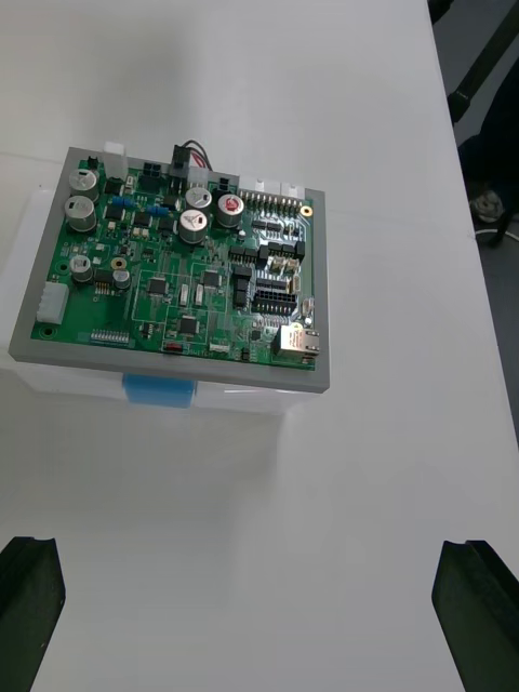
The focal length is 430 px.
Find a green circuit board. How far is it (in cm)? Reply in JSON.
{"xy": [170, 294], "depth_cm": 27.0}
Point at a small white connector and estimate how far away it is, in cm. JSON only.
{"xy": [53, 304], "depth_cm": 24.5}
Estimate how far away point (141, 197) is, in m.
0.295
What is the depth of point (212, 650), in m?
0.319
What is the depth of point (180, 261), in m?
0.281
